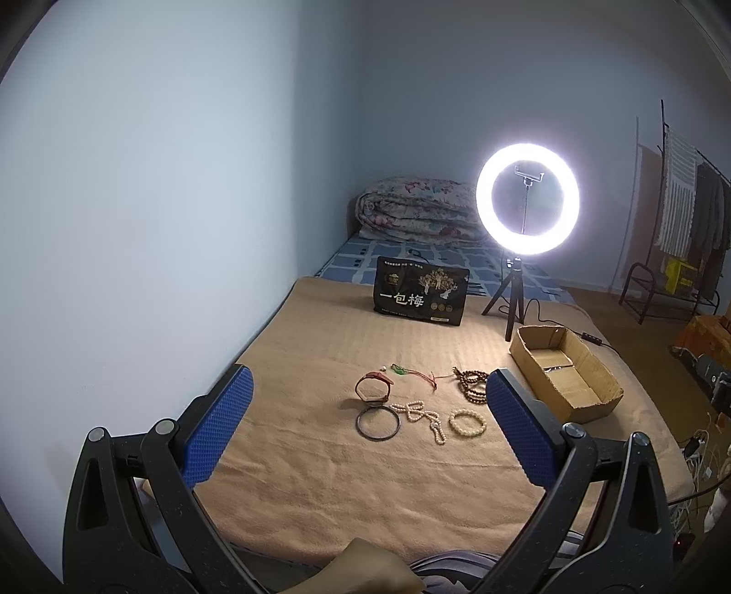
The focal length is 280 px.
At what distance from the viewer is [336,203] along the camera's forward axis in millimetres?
1177

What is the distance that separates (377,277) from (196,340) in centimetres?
45.6

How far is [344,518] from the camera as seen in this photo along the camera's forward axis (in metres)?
0.262

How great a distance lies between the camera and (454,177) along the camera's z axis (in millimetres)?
1690

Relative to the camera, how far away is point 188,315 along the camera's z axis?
0.394m

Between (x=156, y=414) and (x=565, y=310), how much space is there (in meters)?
1.112

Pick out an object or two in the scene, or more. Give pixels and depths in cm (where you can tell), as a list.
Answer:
- brown bead necklace [473, 386]
- white pearl necklace [420, 412]
- folded quilt [418, 208]: 135.2 cm
- tan blanket [320, 347]: 58.7 cm
- red watch [375, 387]: 48.8 cm
- cream bead bracelet [467, 422]

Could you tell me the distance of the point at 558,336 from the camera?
572 millimetres

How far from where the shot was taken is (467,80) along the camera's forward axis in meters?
1.385

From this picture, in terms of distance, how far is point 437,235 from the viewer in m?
1.397

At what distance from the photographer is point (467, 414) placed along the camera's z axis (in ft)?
1.400

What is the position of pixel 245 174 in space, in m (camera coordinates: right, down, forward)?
(-0.247, -0.232, 0.501)

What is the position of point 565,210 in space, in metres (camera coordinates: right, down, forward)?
(0.467, -0.184, 0.523)

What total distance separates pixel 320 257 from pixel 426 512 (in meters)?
0.924

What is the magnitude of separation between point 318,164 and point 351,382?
0.730 meters

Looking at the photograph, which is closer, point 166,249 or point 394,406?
point 166,249

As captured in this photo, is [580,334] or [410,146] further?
[410,146]

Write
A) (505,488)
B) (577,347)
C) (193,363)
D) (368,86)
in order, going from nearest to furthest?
(505,488)
(193,363)
(577,347)
(368,86)
